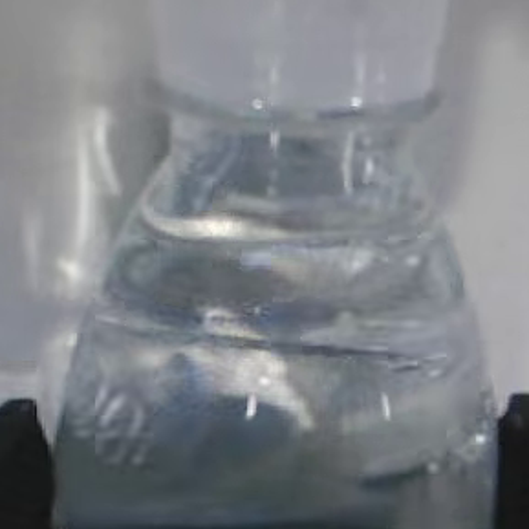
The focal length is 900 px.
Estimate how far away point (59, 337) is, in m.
0.139
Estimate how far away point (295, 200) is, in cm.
13.3
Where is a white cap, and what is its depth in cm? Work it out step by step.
Location: (304, 11)
Edges: (154, 12), (445, 12)
Size in pixels = 445 - 154 = 291 px
Actual size ≈ 4.1 cm
Depth = focal length × actual size / size in pixels = 900 × 4.1 / 291 = 12.7 cm
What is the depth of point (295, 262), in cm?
13.3
